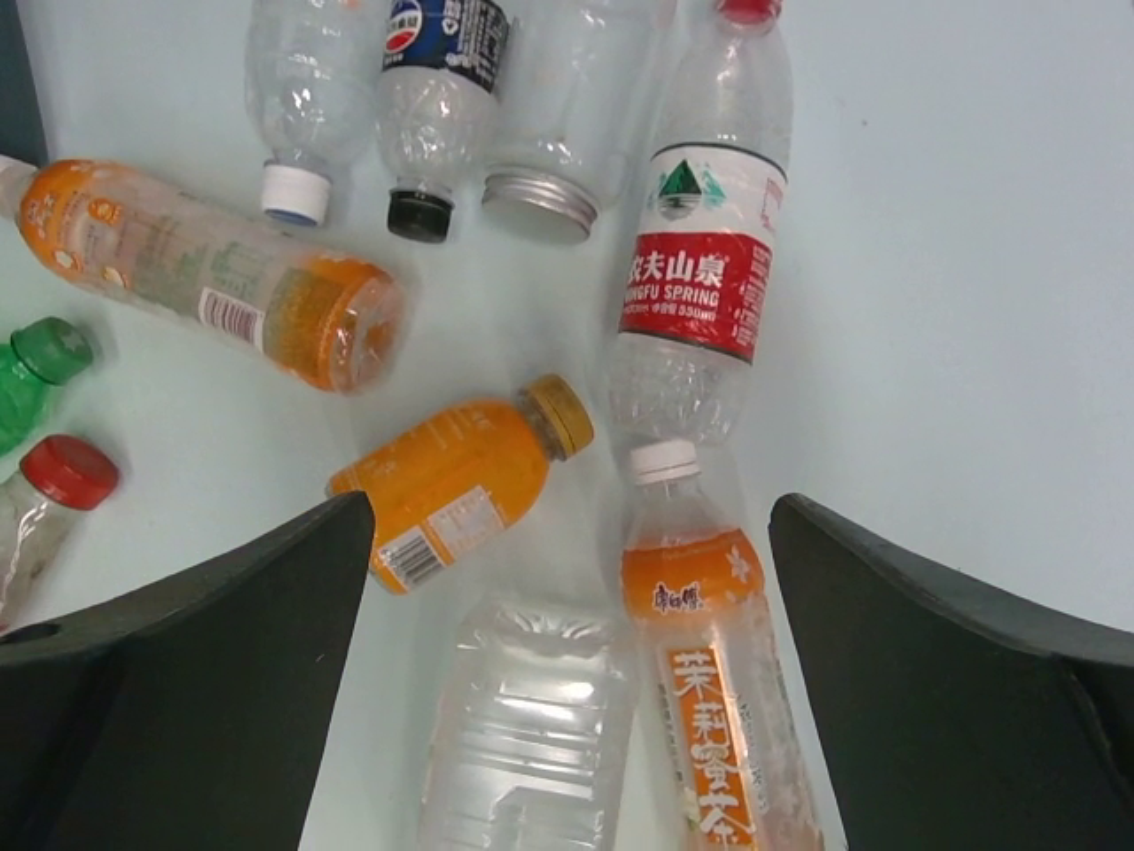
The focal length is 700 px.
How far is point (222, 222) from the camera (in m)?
0.320
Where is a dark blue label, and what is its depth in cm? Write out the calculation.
Pixel: (458, 36)
Endpoints: (388, 25), (504, 49)
Apparent size = sqrt((504 - 388)^2 + (49 - 25)^2) = 118 px
Physical size ≈ 5.5 cm
Depth = focal length * physical size / apparent size = 700 * 5.5 / 118 = 32.6 cm
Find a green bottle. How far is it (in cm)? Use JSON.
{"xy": [48, 353], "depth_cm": 33.6}
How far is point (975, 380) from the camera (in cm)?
34.5
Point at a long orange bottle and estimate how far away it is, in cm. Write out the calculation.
Pixel: (691, 566)
Endpoints: (648, 666), (773, 639)
Apparent size = sqrt((773 - 648)^2 + (666 - 639)^2) = 128 px
Physical size ≈ 5.5 cm
Depth = focal length * physical size / apparent size = 700 * 5.5 / 128 = 30.1 cm
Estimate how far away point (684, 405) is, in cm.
29.7
